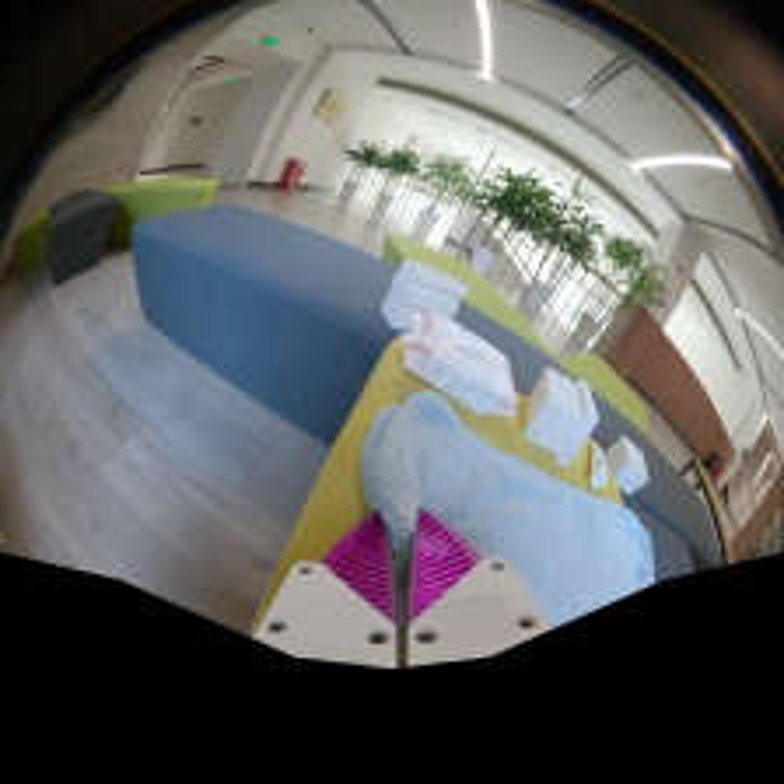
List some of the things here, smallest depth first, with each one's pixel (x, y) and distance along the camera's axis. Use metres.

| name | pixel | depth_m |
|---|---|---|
| white box | [561, 414] | 0.312 |
| white tissue pack | [439, 351] | 0.324 |
| white box | [628, 463] | 0.440 |
| white tissue pack | [425, 288] | 0.490 |
| blue upholstered bench | [285, 313] | 0.530 |
| green upholstered bench | [481, 295] | 1.083 |
| green potted plant | [635, 281] | 3.059 |
| green potted plant | [509, 201] | 3.131 |
| green potted plant | [568, 236] | 3.147 |
| red fire extinguisher | [292, 173] | 3.968 |
| green potted plant | [449, 173] | 4.864 |
| green potted plant | [400, 162] | 4.923 |
| green potted plant | [362, 155] | 4.966 |

